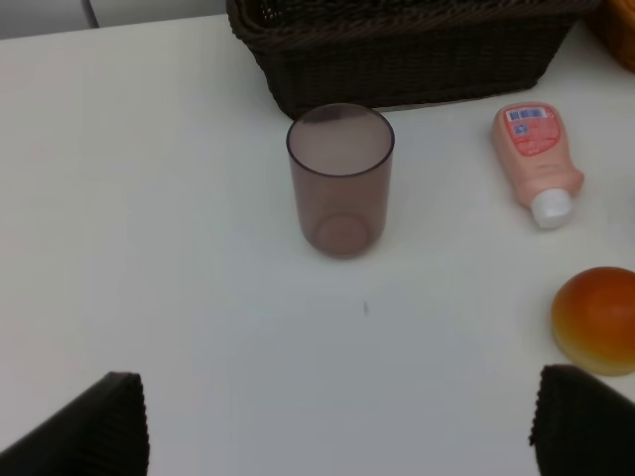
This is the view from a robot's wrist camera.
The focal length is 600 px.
Question: Looking at this photo, what's the depth of the pink tube? A rough figure will do.
Answer: About 44 centimeters from the camera.

Question: Is the peach-like fruit less than 50 centimeters away from the gripper tips or not?
Answer: yes

Question: is the pink tube on the gripper's right side
Answer: yes

Question: Say how far the tool tip is from the mauve cup. A rough figure will do.
Answer: Approximately 24 centimeters.

